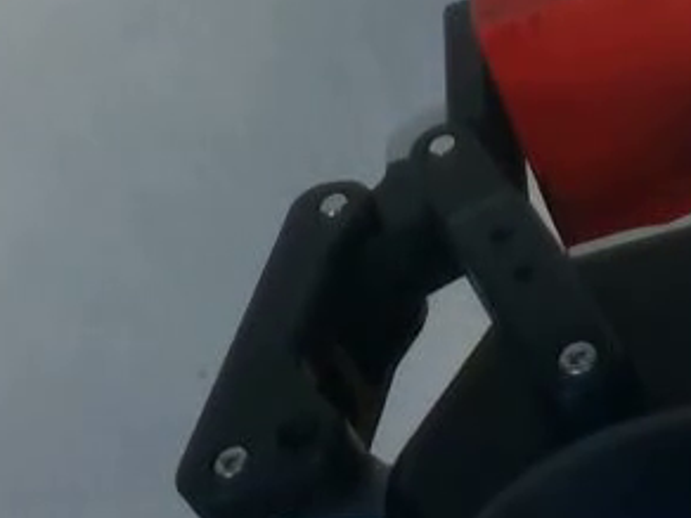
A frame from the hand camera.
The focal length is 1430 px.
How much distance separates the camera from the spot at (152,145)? 40.9 centimetres.
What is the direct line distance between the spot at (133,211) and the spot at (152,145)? Straight line: 2.4 centimetres.
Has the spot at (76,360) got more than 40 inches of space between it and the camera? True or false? false
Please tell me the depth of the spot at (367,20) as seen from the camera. The spot at (367,20) sits about 38.2 centimetres away.
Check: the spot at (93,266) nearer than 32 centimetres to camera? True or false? false
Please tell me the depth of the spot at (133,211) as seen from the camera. 42.2 centimetres.
